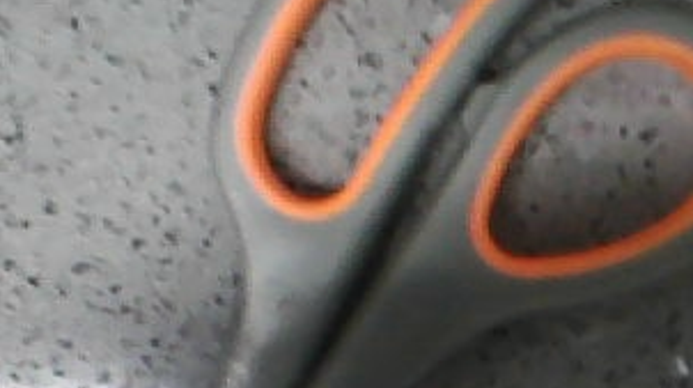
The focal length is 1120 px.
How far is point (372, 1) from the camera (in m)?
0.178
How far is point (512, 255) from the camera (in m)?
0.168
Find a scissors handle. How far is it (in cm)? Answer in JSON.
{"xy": [310, 244], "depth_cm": 16.8}
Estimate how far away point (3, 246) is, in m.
0.181
